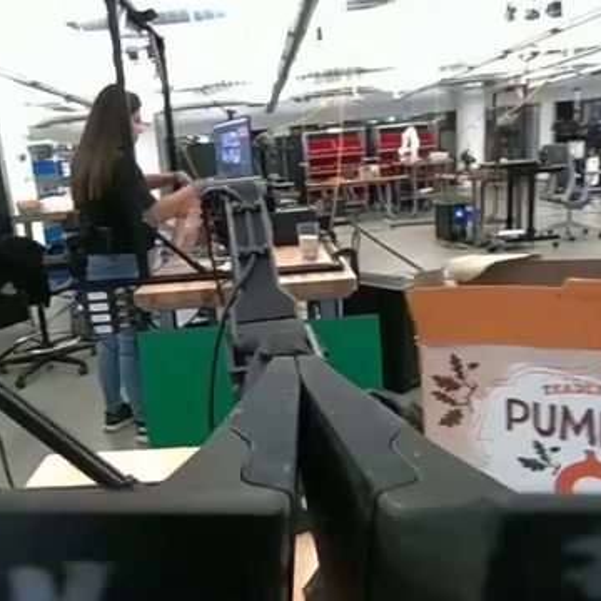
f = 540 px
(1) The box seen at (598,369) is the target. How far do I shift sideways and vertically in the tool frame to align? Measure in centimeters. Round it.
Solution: 17 right, then 7 down
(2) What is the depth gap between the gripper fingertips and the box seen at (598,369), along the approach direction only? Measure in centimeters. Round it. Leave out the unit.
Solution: 14
